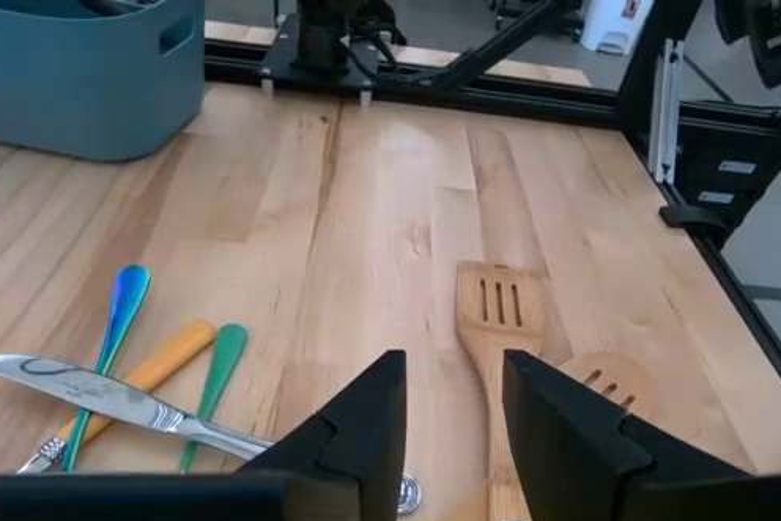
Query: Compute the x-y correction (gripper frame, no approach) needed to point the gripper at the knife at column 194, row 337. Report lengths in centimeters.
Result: 13.8 cm to the left / 7.4 cm down.
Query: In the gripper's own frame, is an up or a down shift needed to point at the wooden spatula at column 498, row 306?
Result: Down.
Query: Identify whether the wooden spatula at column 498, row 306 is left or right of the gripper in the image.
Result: Right.
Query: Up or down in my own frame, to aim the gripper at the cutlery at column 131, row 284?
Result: Down.
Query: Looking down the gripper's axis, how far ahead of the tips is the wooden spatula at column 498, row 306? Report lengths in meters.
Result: 0.240 m.
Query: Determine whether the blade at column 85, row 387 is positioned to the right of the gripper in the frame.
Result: No.
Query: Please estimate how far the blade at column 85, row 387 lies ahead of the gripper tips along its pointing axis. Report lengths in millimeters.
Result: 127 mm.
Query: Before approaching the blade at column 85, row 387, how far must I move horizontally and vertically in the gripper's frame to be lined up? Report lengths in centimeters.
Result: 17.6 cm to the left / 8.0 cm down.
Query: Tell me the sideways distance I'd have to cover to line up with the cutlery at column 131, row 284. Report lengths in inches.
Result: 7.0 in to the left.
